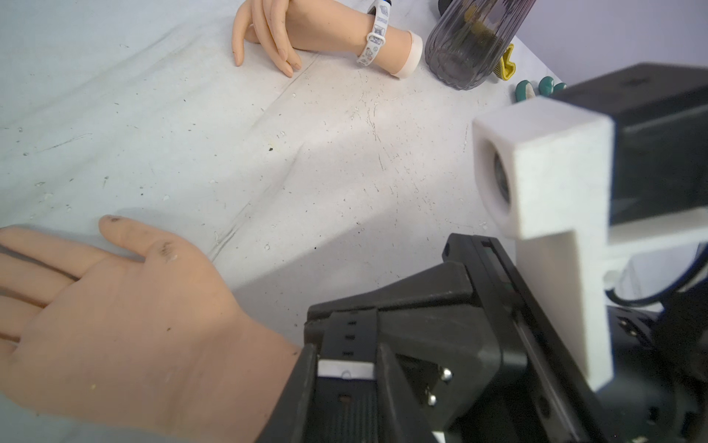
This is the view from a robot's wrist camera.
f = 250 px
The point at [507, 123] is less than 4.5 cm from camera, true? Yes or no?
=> No
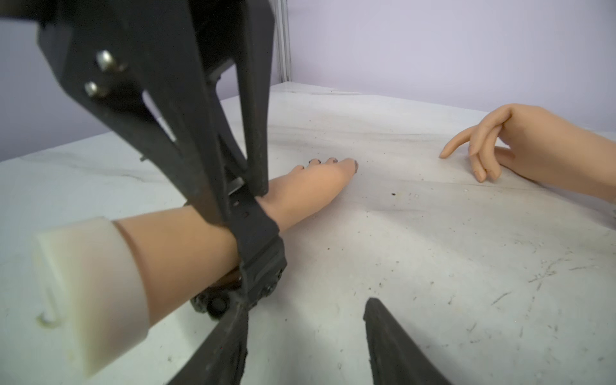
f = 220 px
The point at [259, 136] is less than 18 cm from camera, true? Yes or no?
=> Yes
